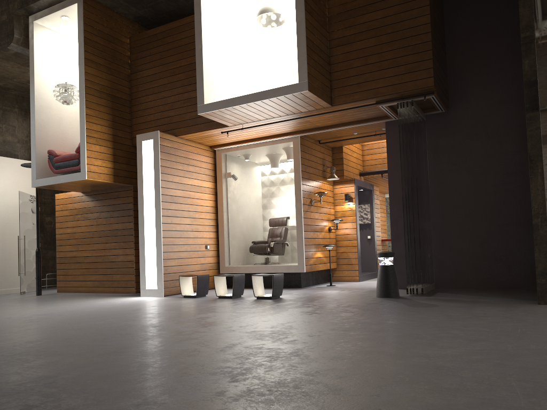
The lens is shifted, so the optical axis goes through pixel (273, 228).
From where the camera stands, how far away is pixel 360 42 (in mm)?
7439

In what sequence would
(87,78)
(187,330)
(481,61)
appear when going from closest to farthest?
1. (187,330)
2. (481,61)
3. (87,78)

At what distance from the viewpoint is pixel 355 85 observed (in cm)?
747

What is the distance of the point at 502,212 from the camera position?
25.2 feet

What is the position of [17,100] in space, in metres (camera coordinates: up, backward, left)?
(3.32, -12.27, 6.63)

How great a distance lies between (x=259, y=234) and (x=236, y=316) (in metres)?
5.89

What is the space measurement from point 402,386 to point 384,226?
13462 mm

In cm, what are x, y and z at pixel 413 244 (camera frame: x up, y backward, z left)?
(-25, -736, -218)

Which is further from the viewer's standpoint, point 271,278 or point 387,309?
point 271,278

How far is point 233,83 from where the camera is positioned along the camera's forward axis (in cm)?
856

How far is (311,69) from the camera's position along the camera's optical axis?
7.01 metres

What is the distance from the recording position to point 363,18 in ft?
24.4

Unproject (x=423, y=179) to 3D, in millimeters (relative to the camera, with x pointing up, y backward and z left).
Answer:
(800, -7634, -2418)

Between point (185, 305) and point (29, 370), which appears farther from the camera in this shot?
point (185, 305)

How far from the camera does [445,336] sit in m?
3.95

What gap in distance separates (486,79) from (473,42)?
2.29 feet

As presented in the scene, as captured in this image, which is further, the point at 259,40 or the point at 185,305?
the point at 259,40

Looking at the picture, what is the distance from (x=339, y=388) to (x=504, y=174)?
20.9 feet

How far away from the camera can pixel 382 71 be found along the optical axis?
286 inches

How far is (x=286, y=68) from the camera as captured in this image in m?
8.96

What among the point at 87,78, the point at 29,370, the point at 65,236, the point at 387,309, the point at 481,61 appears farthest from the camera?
the point at 65,236

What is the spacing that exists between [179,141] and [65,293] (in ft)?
14.1

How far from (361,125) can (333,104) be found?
119 centimetres
